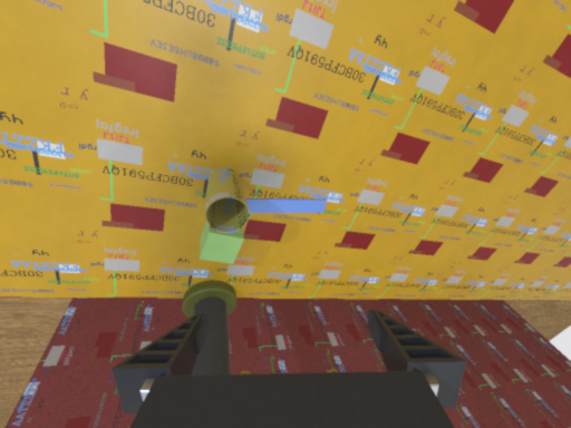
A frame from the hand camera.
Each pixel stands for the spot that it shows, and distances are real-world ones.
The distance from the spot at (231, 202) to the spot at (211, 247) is 2.6 in.
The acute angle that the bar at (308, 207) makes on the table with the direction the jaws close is 10°.
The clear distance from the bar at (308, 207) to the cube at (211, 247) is 0.5 in.
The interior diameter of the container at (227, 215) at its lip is 1.7 in.
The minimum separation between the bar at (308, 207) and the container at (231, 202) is 0.5 in.
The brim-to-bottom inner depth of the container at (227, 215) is 2.9 in.
